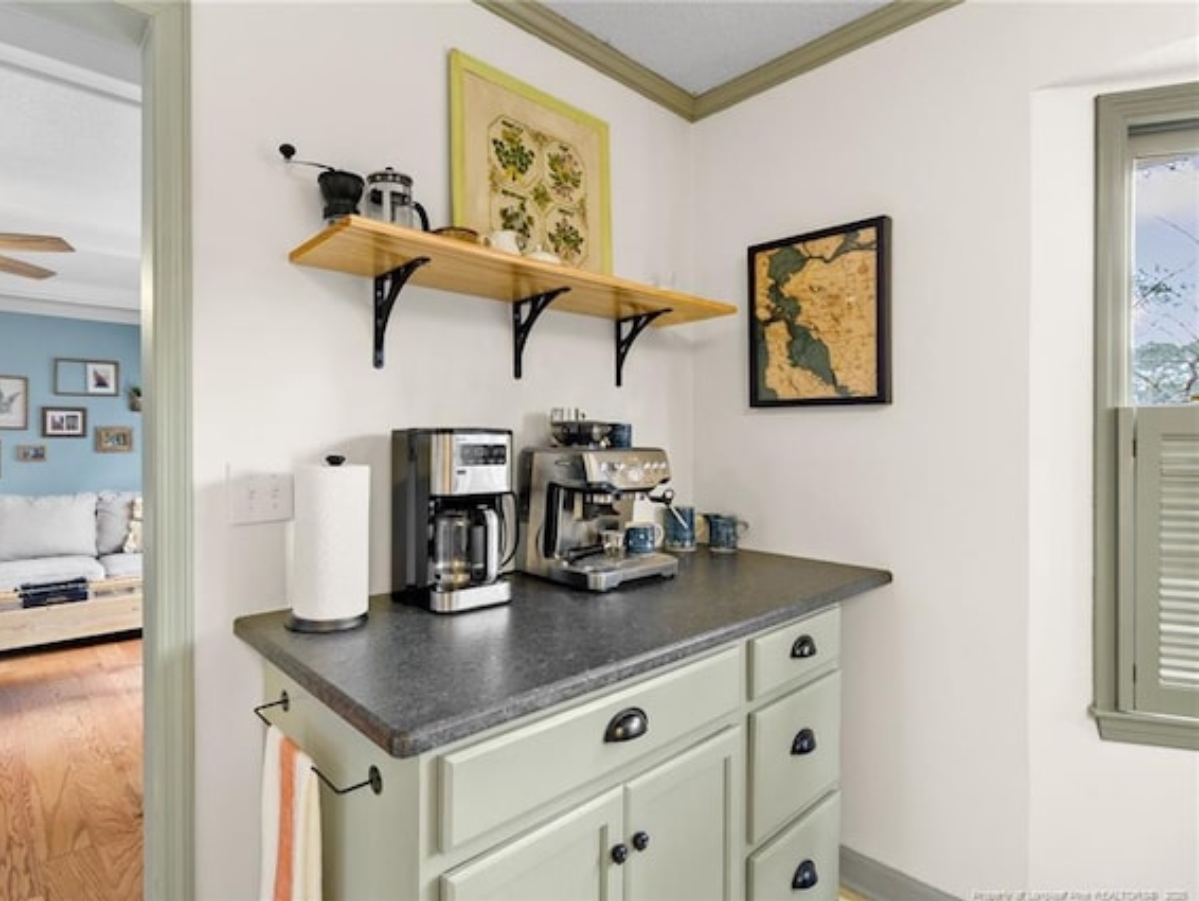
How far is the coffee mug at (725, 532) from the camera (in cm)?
202.5
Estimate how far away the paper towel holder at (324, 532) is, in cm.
119.1
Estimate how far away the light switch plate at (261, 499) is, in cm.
131.8
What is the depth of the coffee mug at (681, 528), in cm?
202.9
